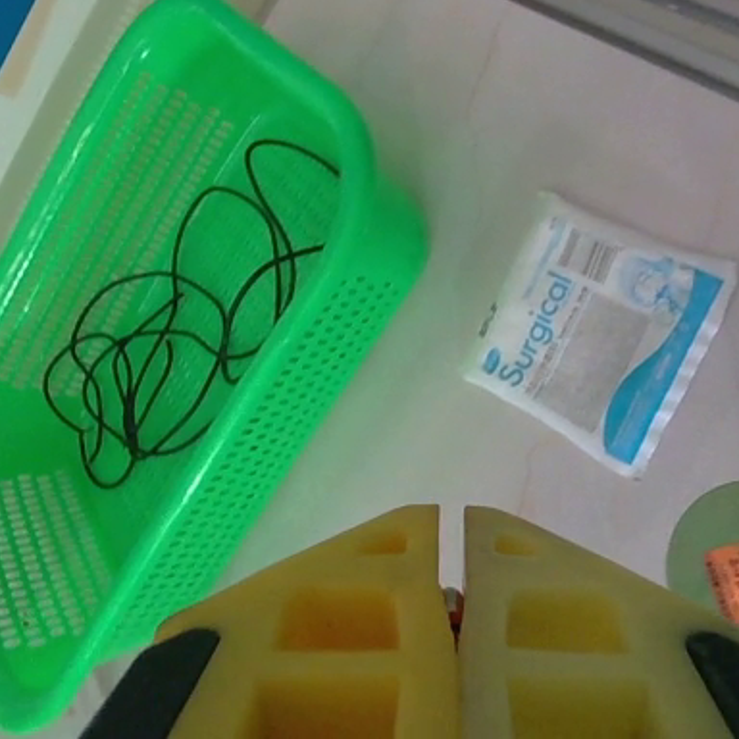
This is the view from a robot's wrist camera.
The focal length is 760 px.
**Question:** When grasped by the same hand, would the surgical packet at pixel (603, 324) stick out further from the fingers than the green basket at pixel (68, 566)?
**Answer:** no

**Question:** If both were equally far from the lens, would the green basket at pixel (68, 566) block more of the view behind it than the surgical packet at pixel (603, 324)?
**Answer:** yes

